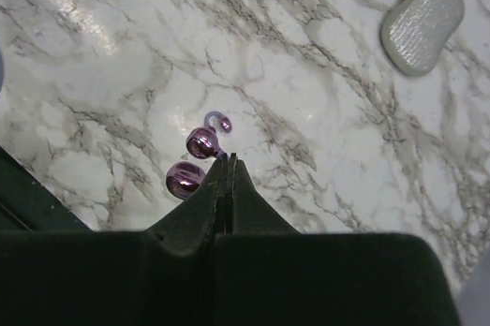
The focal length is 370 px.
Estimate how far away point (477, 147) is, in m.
0.53
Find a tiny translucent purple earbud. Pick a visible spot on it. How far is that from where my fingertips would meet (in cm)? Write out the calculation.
Where the fingertips would meet: pixel (229, 165), depth ≈ 14.9 cm
Tiny translucent purple earbud: pixel (184, 176), depth ≈ 15.1 cm
Ahead = object depth - fingertip depth = 15.1 - 14.9 = 0.2 cm
Right of the fingertips ≈ -1.9 cm
Down from the fingertips ≈ 0.5 cm
Straight-line distance = √(ahead² + right² + down²) = √(0.2² + (-1.9)² + 0.5²) = 2.0 cm
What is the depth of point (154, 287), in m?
0.04
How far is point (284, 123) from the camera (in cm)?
40.9
